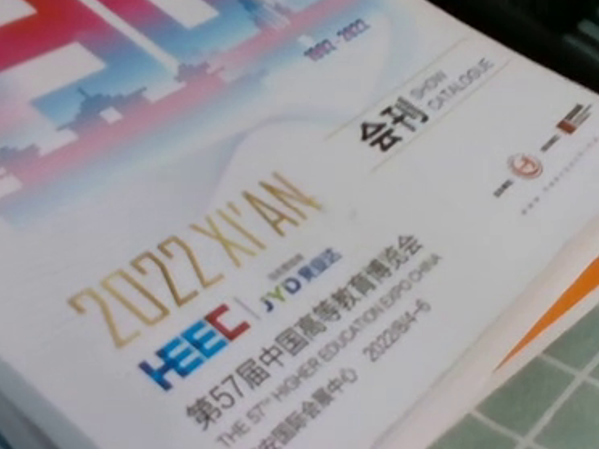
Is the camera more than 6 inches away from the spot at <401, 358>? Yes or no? yes
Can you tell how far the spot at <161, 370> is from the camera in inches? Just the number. 9.2
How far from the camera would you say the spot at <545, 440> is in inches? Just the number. 13.2
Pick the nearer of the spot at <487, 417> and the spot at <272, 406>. spot at <272, 406>
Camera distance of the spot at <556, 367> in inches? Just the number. 14.1
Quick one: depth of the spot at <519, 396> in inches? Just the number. 13.7
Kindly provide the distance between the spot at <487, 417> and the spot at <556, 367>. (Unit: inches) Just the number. 1.5
